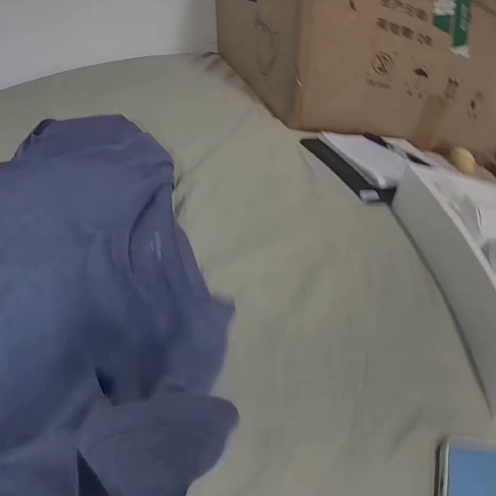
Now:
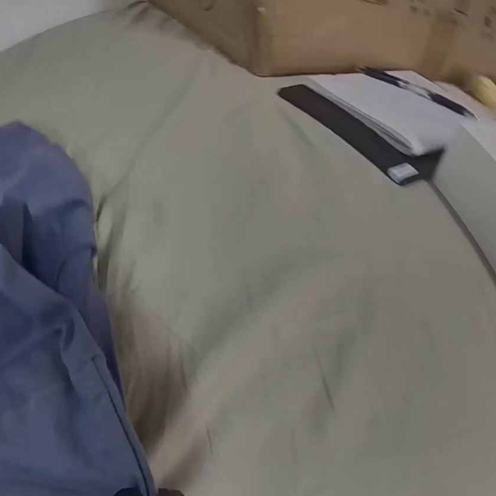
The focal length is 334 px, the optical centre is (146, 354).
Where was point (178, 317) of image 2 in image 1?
[220, 239]
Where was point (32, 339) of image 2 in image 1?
[127, 235]
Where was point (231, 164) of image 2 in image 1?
[261, 174]
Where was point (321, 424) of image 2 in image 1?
[297, 301]
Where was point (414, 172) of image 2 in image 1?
[376, 196]
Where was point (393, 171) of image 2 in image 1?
[362, 193]
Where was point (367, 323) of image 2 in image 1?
[328, 261]
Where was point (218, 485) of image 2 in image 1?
[234, 320]
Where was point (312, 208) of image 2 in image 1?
[305, 204]
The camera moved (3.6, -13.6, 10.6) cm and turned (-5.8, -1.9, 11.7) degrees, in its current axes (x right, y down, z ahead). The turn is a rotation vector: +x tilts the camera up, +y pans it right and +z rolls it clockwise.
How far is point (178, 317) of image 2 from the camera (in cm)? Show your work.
Match in image 1: (220, 239)
Lens distortion: too large to triangulate
Depth by eye: about 19.0 cm
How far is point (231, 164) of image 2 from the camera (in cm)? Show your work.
Match in image 1: (261, 174)
Lens distortion: too large to triangulate
Depth by eye: about 22.1 cm
